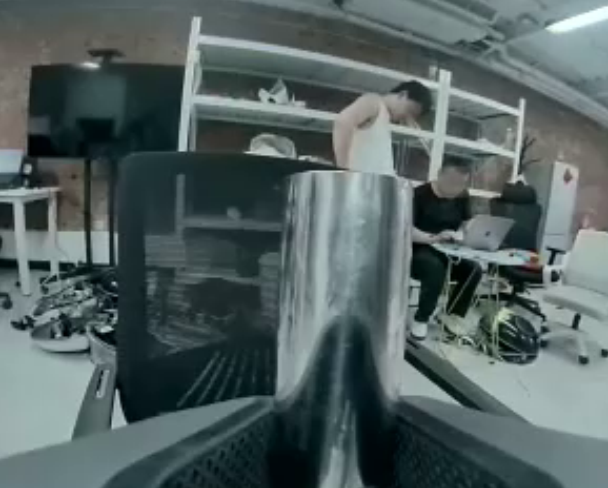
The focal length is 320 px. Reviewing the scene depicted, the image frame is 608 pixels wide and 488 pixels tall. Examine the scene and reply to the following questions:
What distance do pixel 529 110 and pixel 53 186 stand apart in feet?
18.49

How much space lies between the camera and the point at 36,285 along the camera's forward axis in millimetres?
2266

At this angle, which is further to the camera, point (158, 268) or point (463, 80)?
point (463, 80)

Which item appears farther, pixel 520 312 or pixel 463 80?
pixel 463 80

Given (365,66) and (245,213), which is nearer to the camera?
(245,213)

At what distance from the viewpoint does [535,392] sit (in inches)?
57.84

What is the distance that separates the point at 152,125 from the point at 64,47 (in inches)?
53.90

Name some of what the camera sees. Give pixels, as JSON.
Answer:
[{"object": "vacuum wand", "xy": [339, 343]}]

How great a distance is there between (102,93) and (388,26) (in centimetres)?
277.4

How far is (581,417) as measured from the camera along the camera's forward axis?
1.22 metres

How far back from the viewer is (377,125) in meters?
1.69

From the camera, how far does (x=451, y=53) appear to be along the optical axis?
3.14 metres

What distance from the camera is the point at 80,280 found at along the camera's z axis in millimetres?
2104

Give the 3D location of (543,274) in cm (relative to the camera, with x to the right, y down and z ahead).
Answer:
(190.4, 24.6, 215.4)

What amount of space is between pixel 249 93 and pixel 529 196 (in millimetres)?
2872

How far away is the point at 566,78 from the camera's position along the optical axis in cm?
365.8

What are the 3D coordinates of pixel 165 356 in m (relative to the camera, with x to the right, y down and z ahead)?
(-0.221, 0.177, 0.474)

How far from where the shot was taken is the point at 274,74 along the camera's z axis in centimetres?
277.5
